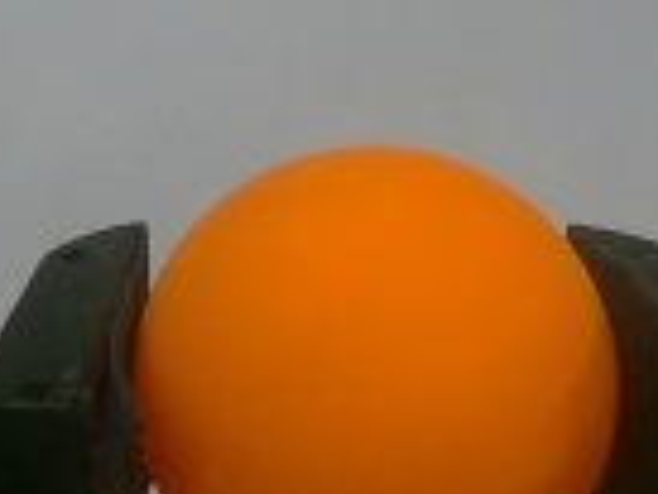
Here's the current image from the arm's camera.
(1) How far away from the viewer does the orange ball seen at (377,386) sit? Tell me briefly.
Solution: Measured from the camera, the orange ball seen at (377,386) is 8.1 cm away.
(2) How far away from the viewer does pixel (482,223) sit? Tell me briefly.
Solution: Measured from the camera, pixel (482,223) is 9.0 cm away.
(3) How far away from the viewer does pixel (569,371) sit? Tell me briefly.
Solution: Measured from the camera, pixel (569,371) is 8.7 cm away.
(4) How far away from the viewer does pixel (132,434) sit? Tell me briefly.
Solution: Measured from the camera, pixel (132,434) is 8.7 cm away.
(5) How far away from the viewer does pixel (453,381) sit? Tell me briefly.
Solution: Measured from the camera, pixel (453,381) is 8.2 cm away.
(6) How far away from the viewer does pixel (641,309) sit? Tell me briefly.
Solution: Measured from the camera, pixel (641,309) is 9.2 cm away.
